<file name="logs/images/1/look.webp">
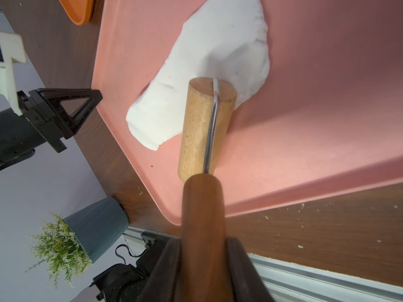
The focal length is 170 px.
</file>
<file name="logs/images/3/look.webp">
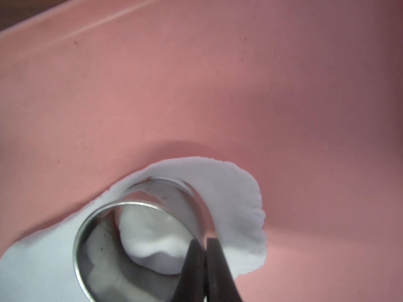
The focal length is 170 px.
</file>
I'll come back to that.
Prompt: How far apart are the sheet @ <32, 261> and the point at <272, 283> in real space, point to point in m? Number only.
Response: 0.182

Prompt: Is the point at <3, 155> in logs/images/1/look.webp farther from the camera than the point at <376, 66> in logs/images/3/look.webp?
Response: yes

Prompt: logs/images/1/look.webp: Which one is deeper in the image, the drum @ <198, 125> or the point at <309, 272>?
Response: point at <309, 272>

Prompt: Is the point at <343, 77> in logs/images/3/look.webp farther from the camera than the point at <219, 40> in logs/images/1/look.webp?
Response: no

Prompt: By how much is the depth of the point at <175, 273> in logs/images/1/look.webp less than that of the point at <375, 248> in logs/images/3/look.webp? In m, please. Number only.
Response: 0.050

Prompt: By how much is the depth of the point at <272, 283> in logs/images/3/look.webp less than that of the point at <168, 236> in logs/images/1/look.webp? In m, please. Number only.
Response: 0.272

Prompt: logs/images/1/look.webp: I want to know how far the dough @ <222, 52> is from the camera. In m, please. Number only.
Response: 0.139

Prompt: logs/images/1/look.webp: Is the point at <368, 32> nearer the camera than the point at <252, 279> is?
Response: no

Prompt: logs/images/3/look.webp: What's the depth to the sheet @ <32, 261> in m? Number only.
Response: 0.123

